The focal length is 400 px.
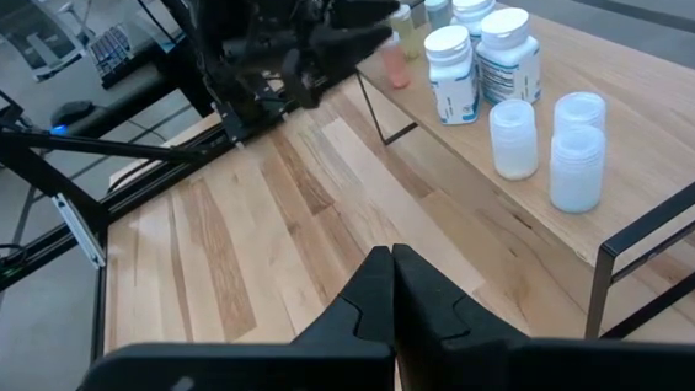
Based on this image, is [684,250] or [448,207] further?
[448,207]

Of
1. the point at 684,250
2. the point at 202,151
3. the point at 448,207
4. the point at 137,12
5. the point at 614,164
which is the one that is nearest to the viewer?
the point at 614,164

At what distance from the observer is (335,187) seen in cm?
62.7

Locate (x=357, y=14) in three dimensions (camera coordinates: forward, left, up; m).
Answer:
(0.432, -0.011, 0.197)

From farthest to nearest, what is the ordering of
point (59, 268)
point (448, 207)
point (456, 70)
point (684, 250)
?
point (59, 268) > point (448, 207) > point (684, 250) > point (456, 70)

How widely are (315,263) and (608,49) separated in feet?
1.358

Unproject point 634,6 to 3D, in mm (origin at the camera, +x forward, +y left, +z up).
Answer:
(2047, -1493, 985)

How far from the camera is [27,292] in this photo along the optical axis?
2373mm

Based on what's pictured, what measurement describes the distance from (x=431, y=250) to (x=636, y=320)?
215 mm

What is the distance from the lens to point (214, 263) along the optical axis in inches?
24.28

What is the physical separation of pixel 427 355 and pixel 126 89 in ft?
4.076

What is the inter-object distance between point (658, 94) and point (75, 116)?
1.226 meters

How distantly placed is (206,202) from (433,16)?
499 mm

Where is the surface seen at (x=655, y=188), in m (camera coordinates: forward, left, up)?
(0.284, -0.223, 0.005)

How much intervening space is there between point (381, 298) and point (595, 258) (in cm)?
25.5

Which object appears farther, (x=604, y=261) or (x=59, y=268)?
(x=59, y=268)

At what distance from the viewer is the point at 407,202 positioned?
0.555 m

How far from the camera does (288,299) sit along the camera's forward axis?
1.717 ft

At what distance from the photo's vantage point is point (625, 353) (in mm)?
35

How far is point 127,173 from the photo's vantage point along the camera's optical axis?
34.45 inches

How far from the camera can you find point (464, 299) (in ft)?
0.241

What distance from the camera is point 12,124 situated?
2.139 ft

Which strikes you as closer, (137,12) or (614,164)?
(614,164)
